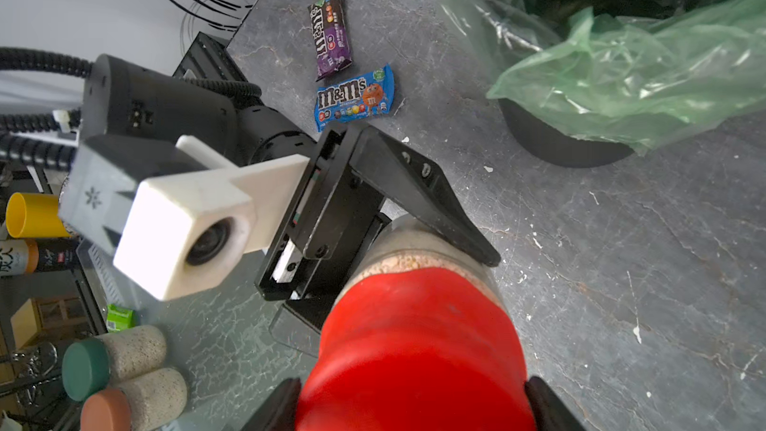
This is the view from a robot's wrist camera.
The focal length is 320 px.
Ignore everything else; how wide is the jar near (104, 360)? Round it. The jar near (104, 360): about 3 in.
